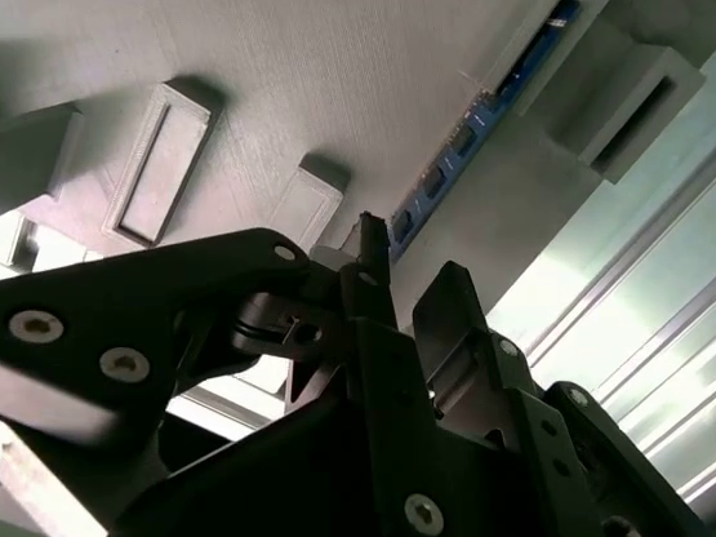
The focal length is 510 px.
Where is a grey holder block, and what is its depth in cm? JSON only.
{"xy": [183, 111], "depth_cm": 15.4}
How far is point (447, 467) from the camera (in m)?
0.081
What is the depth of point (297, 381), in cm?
11.2
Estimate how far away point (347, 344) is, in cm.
10.2
